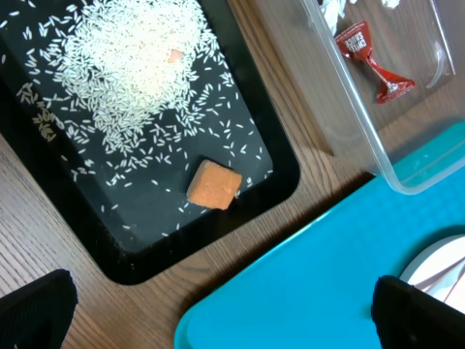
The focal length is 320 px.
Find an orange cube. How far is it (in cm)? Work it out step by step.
Location: (216, 182)
Edge pixels: (193, 177), (233, 197)
Span in the image = √((233 − 193)² + (197 − 177)²) = 45 px
Physical span ≈ 4.0 cm
Depth = focal length × physical span ÷ span in the image = 320 × 4.0 ÷ 45 = 28.4 cm
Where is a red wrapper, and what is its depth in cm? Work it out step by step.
Location: (354, 40)
Edge pixels: (349, 28), (399, 96)
Span in the image = √((399 − 349)² + (96 − 28)²) = 84 px
Physical span ≈ 8.0 cm
Depth = focal length × physical span ÷ span in the image = 320 × 8.0 ÷ 84 = 30.5 cm
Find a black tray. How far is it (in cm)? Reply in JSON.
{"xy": [139, 238], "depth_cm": 29.3}
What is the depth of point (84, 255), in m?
0.288
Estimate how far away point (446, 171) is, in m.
0.234
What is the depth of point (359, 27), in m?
0.274
